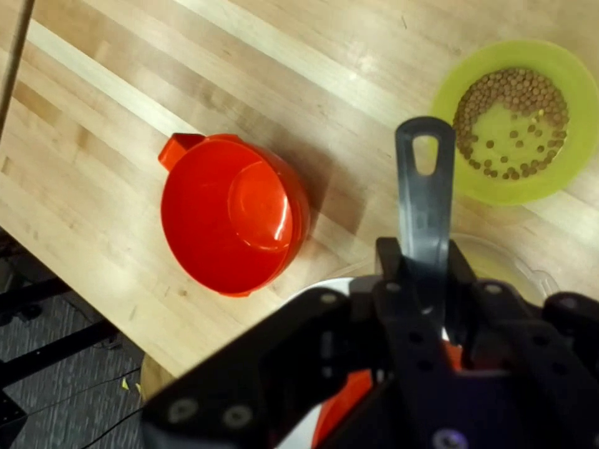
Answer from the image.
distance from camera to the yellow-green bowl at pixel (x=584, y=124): 0.313m
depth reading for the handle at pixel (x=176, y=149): 0.426m
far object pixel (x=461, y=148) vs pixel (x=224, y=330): pixel (x=224, y=330)
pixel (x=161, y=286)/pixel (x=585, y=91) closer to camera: pixel (x=585, y=91)
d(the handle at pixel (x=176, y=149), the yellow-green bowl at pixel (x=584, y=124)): 0.335m
